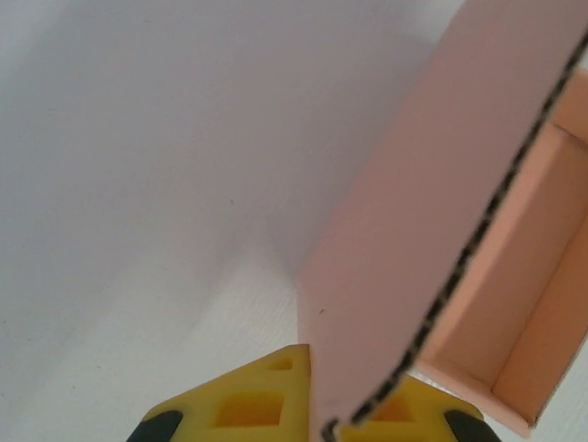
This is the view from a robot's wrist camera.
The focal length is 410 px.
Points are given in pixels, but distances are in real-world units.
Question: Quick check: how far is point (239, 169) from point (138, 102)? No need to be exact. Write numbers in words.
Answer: six centimetres

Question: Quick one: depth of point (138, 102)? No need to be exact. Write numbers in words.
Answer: twenty-one centimetres

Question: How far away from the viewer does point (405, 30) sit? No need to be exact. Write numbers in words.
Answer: twenty-two centimetres

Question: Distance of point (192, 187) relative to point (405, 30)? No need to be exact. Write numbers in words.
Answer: fourteen centimetres

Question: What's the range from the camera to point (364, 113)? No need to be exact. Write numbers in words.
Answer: twenty-two centimetres

